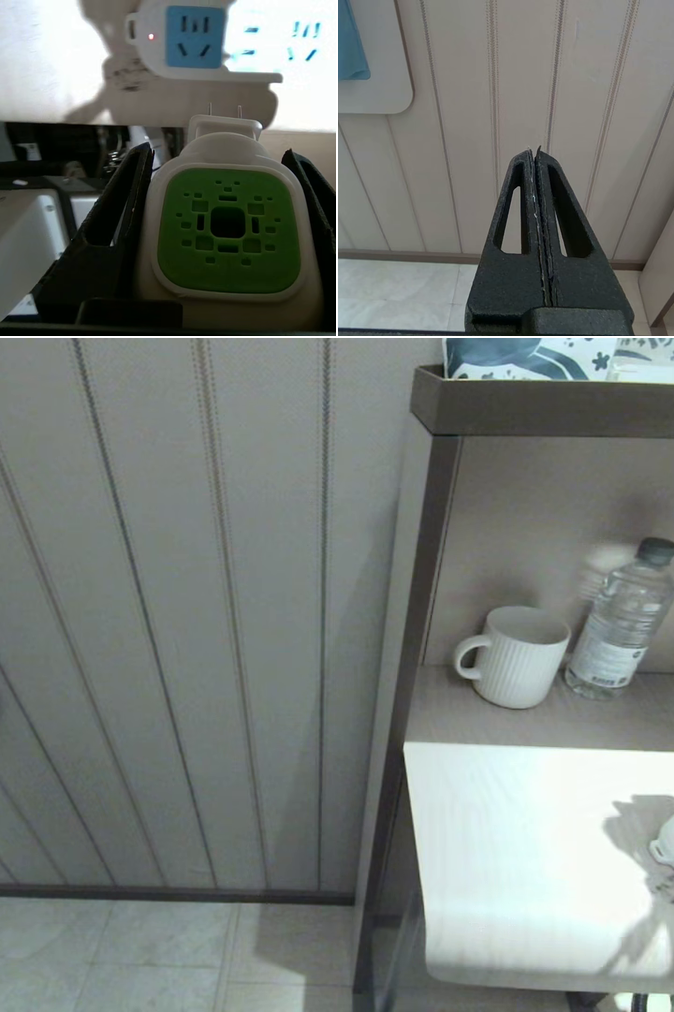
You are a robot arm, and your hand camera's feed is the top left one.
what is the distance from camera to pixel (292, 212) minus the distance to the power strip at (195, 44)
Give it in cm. -10.2 centimetres
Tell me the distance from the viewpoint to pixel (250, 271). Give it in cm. 7.4 centimetres
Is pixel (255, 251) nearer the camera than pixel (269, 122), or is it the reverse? pixel (255, 251)
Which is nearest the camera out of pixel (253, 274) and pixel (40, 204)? pixel (253, 274)
